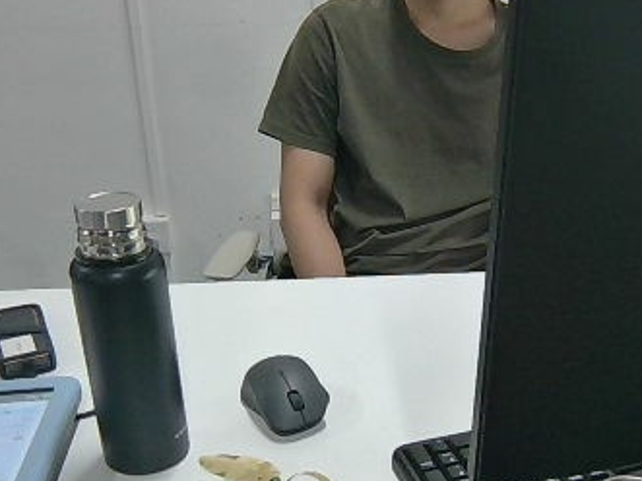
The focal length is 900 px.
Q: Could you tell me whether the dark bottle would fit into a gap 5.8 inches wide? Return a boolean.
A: true
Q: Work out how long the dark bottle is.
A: 9.0 inches
